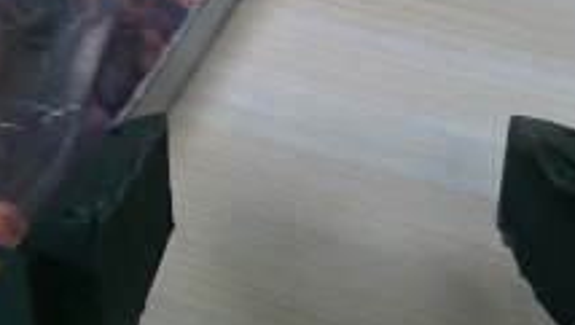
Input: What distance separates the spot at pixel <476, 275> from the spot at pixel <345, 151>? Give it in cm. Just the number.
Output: 3.6
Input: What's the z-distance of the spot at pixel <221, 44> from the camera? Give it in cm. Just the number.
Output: 14.3
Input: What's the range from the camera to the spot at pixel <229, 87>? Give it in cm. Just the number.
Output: 13.8
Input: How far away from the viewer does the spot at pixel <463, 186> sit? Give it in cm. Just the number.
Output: 12.1
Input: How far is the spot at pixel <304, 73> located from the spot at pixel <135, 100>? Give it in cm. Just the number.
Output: 3.9
